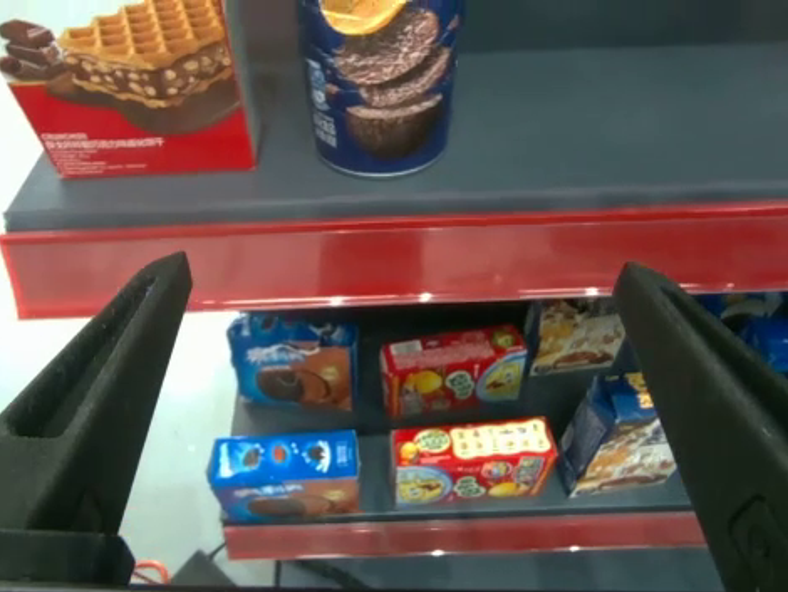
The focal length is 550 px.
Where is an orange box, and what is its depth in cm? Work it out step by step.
Location: (465, 462)
Edge pixels: (397, 467), (555, 454)
Apparent size = √((555 − 397)² + (467 − 454)²) = 159 px
Physical size ≈ 13.6 cm
Depth = focal length × physical size ÷ apparent size = 550 × 13.6 ÷ 159 = 47.0 cm
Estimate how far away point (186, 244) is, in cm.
22.7
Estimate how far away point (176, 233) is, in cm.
22.6
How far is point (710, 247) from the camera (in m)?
0.230
